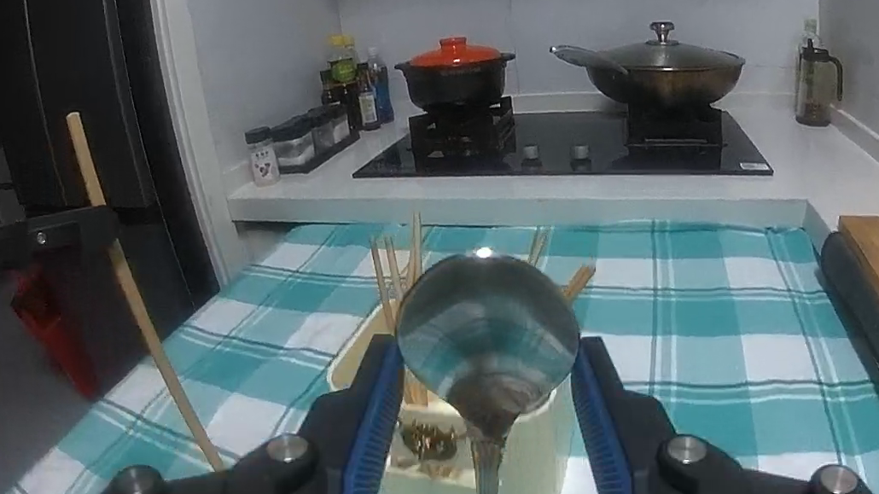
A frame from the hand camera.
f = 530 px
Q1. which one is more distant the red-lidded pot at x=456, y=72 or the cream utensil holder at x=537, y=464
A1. red-lidded pot

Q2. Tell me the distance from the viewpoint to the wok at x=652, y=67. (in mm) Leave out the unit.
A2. 837

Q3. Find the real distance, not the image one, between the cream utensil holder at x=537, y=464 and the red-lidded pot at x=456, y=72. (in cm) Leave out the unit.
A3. 80.7

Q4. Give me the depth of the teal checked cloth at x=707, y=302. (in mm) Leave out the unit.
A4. 576

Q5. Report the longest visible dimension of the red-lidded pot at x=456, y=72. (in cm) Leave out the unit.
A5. 20.8

